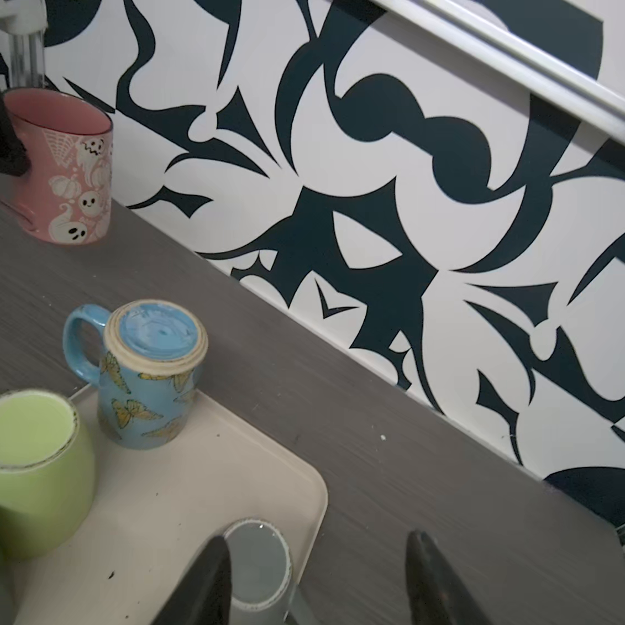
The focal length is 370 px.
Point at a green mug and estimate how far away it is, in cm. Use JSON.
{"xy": [25, 466], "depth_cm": 22.9}
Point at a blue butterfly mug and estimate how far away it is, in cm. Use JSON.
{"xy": [154, 337], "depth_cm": 31.9}
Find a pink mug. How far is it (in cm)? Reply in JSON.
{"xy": [62, 194], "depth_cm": 35.6}
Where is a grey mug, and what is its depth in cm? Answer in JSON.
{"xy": [268, 597], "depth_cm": 23.4}
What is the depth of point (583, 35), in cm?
37.7
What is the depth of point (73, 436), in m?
0.253
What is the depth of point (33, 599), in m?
0.266
